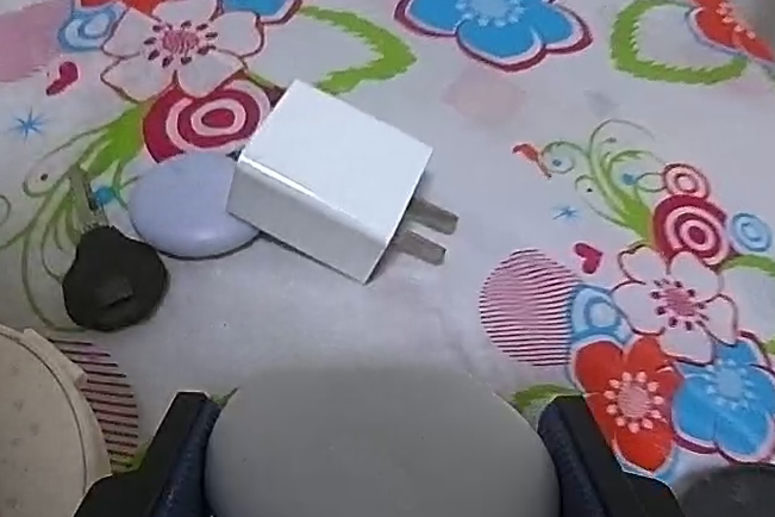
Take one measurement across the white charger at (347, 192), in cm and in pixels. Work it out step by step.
True size ≈ 4.3 cm
Opposite edges: (315, 259), (383, 121)
Size in pixels = √((383 - 315)² + (259 - 121)²) = 154 px
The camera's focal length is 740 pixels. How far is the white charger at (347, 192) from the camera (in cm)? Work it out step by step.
Distance = focal length · true size / size in pixels = 740 · 4.3 / 154 = 20.7 cm
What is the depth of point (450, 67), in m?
0.271
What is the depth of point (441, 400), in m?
0.106
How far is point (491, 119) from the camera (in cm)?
25.2
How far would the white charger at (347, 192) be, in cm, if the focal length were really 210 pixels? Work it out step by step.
Distance = focal length · true size / size in pixels = 210 · 4.3 / 154 = 5.9 cm
